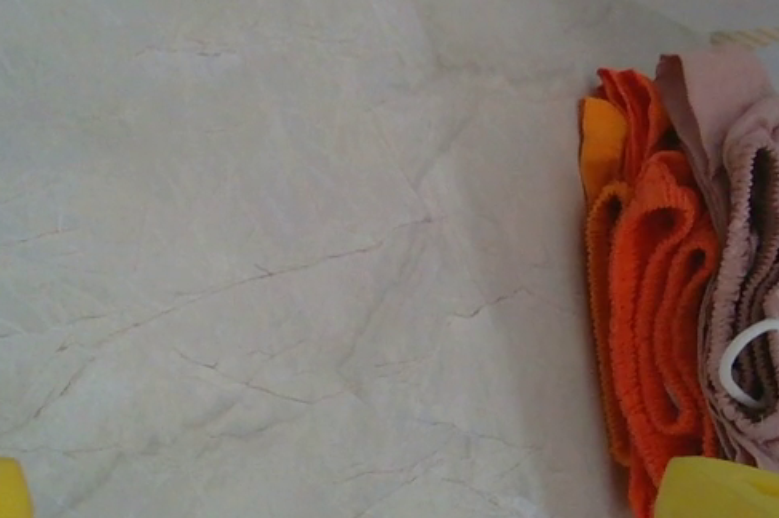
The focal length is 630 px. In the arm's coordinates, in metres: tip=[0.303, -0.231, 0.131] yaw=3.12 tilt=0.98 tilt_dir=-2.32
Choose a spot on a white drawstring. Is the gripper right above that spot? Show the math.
White drawstring: at (768, 325)
Going straight down, the gripper lands at: (57, 447)
Gap right in the image ~ 0.310 m
Gap up in the image ~ 0.046 m
Image right, in the arm's axes = (cos(yaw), sin(yaw)) = (cos(3.12), sin(3.12)) = (-1.000, 0.022)
Image up, in the arm's axes = (-sin(yaw), cos(yaw)) = (-0.022, -1.000)
Move = gap right * image right + gap up * image up = 0.310 * (-1.000, 0.022) + 0.046 * (-0.022, -1.000) = (-0.311, -0.039) m
New position = tip + move = (0.303, -0.231) + (-0.311, -0.039) = (-0.008, -0.270) m
Distance to move = sqrt((-0.311)**2 + (-0.039)**2) = 0.313 m
Lined up (within 0.02 m)? 0.313 >= 0.02, so no
